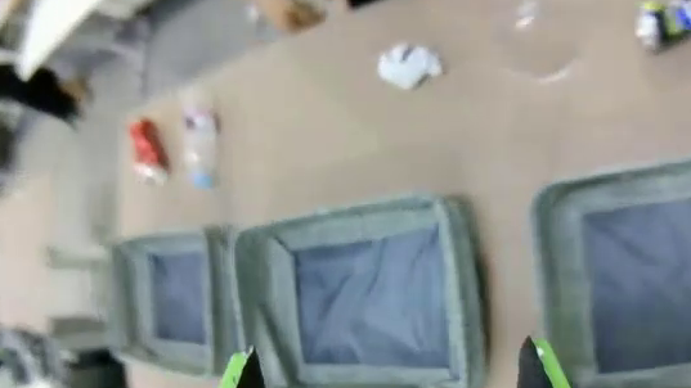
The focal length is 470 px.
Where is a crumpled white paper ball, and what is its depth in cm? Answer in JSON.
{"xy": [408, 63], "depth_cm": 51.4}
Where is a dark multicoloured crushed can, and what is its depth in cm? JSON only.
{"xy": [689, 13], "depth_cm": 33.8}
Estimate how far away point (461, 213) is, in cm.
46.4
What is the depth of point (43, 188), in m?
1.456
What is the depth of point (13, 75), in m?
2.330
